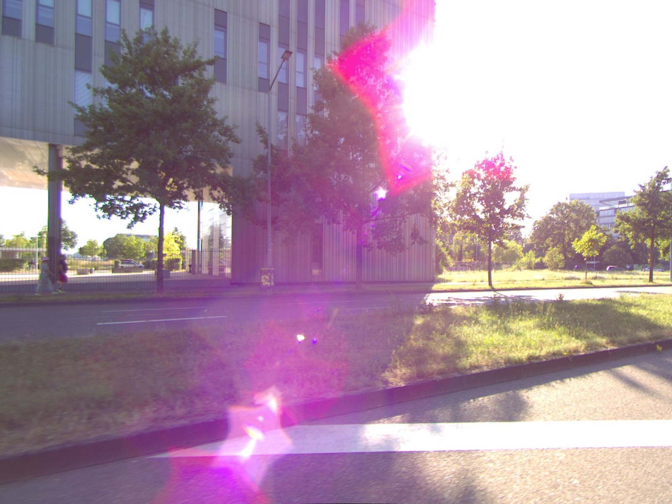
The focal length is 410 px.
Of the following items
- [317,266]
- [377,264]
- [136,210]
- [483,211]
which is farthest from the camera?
[377,264]

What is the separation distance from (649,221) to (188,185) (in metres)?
37.9

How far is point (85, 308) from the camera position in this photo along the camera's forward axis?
12407 millimetres

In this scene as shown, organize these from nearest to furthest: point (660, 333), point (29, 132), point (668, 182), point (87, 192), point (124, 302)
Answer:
point (660, 333), point (124, 302), point (87, 192), point (29, 132), point (668, 182)

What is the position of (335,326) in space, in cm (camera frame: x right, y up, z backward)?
(-1, -124, -719)

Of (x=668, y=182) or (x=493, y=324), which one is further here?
(x=668, y=182)

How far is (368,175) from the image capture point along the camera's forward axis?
2335 centimetres

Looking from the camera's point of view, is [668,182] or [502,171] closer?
[502,171]

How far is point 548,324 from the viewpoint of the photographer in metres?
7.81

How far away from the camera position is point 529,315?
28.3 feet

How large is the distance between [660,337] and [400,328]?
4.59m

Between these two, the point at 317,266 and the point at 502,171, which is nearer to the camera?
the point at 502,171

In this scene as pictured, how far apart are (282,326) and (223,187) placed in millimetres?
12320

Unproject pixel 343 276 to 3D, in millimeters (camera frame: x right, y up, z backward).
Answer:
(561, -1701, -29589)

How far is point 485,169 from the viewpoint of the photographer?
2573 centimetres

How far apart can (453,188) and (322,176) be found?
1076 cm

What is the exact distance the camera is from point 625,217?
36860mm

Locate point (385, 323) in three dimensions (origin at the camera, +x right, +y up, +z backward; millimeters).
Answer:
(898, -1230, -7390)

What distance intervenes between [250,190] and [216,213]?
11.6 m

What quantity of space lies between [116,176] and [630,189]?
41984 mm

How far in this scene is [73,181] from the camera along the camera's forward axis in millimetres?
15775

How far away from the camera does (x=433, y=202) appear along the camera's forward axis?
72.3 ft

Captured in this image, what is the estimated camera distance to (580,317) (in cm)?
858
